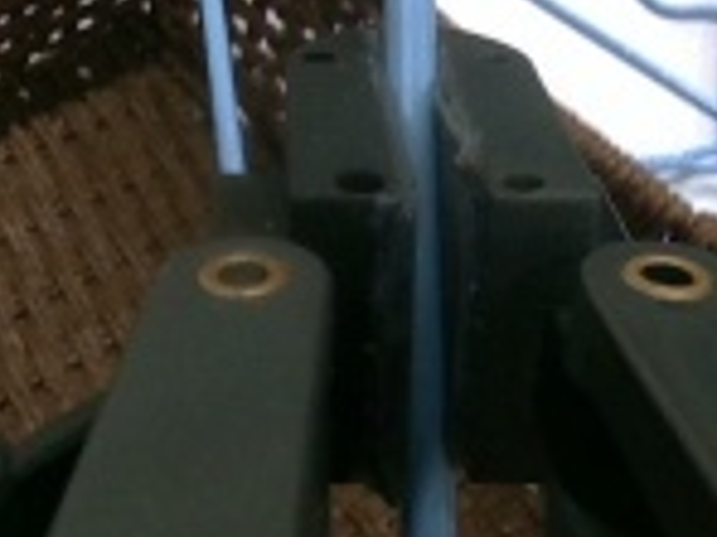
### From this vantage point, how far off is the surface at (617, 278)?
81 mm.

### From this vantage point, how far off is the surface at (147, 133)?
367 mm.

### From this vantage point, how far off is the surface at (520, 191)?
90 mm.

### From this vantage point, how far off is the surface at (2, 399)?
303 mm.

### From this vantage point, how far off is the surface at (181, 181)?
355 mm.

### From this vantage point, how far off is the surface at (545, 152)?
94 mm.

